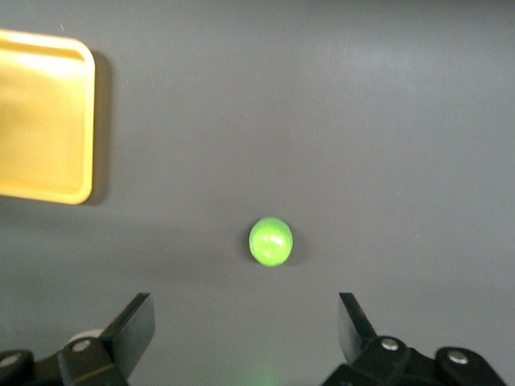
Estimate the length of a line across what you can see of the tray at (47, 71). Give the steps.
Actual span ≈ 26.9 cm
Edges: (47, 36), (47, 200)
Span in the image = 200 - 36 = 164 px
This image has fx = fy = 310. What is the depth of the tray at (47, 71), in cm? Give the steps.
Depth = focal length · actual span / span in the image = 310 · 26.9 / 164 = 50.8 cm
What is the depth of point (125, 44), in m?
0.512
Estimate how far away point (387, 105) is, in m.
0.514
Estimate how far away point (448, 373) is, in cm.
8.9
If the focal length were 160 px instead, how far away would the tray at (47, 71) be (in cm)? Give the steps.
Depth = focal length · actual span / span in the image = 160 · 26.9 / 164 = 26.2 cm
